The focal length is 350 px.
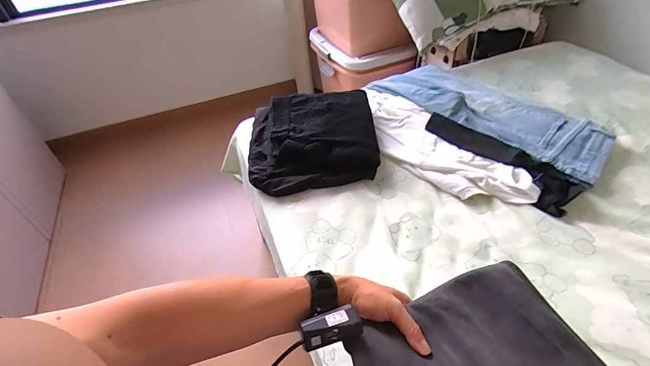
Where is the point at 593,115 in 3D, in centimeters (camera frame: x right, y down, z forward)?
(70.8, -17.9, 93.0)

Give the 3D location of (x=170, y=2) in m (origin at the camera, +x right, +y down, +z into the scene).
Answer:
(-0.766, -0.894, 1.748)

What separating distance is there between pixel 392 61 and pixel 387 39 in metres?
0.095

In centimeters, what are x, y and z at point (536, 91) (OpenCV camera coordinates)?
(62.1, -27.0, 103.5)

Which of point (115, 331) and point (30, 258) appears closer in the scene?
point (115, 331)

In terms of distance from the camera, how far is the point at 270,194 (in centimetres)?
76.7

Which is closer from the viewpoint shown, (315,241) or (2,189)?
(315,241)

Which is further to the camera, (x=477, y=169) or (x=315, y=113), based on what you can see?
(x=315, y=113)

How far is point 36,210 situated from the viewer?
1386 millimetres

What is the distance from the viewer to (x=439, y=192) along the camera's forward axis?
753 mm

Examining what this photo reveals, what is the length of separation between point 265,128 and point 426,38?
63.4 centimetres

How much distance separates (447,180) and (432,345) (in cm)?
40.1

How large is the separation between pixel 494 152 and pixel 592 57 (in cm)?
65.6

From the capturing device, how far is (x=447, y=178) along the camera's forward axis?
2.493 feet

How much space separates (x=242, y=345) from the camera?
0.397 meters

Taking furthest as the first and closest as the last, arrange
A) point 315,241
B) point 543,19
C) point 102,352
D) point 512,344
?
point 543,19, point 315,241, point 512,344, point 102,352

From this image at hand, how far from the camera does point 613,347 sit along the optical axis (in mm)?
506

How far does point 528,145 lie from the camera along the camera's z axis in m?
0.793

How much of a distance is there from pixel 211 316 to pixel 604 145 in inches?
34.96

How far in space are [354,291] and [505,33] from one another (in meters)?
1.207

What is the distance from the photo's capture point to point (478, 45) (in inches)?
49.83

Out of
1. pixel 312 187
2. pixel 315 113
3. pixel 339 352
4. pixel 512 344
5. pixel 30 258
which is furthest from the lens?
pixel 30 258

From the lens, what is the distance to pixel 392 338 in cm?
43.3
